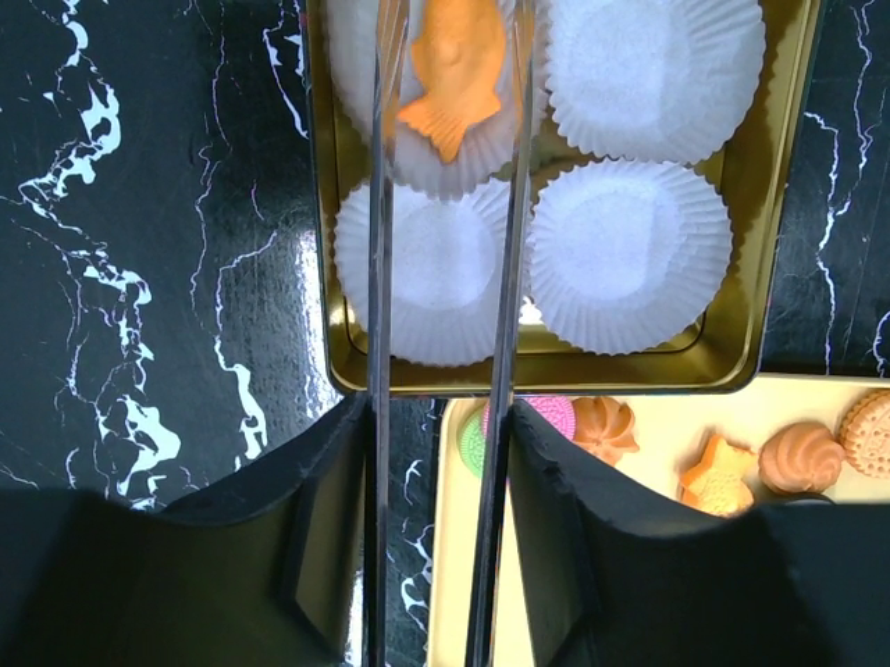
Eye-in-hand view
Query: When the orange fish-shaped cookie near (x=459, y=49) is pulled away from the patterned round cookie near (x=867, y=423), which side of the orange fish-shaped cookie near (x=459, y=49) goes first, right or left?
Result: Left
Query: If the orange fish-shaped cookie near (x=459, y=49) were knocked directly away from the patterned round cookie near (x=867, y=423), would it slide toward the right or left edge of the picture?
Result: Left
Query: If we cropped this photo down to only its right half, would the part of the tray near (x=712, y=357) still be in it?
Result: Yes
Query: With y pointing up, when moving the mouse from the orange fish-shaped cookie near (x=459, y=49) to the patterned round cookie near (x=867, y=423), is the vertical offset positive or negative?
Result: Negative
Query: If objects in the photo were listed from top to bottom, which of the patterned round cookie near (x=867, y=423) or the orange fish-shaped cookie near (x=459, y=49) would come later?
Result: The patterned round cookie
